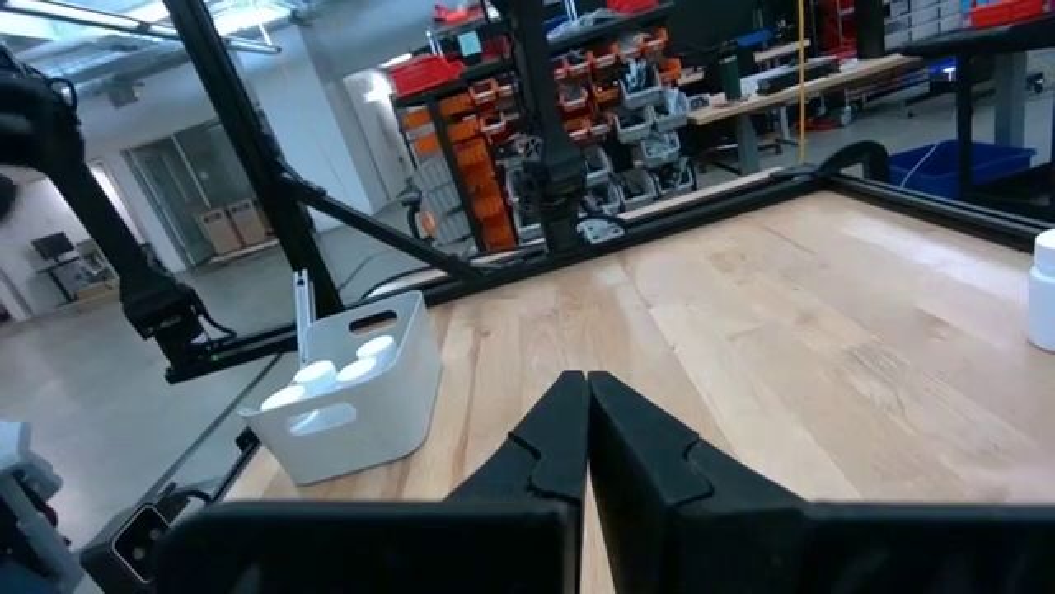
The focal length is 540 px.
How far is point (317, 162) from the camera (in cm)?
542.6
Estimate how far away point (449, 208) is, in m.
3.21
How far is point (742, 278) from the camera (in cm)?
57.0
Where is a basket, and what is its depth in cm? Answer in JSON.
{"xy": [431, 71], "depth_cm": 262.2}
